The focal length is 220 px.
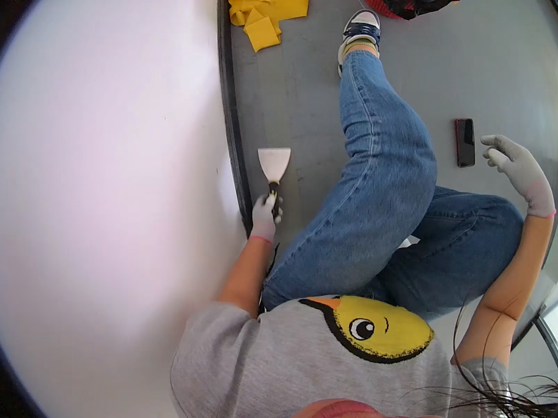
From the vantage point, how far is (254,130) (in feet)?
1.978

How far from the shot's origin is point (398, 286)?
343 mm

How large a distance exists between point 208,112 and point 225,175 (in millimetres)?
170

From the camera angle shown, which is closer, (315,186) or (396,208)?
(396,208)

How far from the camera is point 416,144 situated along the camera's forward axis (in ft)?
0.688

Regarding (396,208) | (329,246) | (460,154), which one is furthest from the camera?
(460,154)

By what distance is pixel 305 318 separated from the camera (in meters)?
0.234

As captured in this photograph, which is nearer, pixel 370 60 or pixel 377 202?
pixel 377 202

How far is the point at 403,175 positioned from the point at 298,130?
0.413m

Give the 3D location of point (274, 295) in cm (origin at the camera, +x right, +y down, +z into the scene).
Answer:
(-1.0, 16.7, 39.1)

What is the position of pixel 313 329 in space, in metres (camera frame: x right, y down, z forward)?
(0.038, 0.139, 0.217)

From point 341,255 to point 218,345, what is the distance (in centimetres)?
19.9

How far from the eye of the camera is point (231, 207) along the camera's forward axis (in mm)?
575

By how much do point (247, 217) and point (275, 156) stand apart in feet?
0.665

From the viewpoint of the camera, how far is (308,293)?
34.1cm

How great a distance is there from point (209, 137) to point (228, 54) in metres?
0.281

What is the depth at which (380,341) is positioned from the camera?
19.2 centimetres

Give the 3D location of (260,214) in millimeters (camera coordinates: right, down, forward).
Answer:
(-50, 14, 582)

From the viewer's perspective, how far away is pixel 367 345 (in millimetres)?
191

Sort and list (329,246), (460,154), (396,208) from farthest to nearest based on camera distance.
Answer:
(460,154) > (329,246) > (396,208)

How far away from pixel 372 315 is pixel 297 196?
452 millimetres

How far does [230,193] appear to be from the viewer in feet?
1.882

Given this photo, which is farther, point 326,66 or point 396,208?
point 326,66
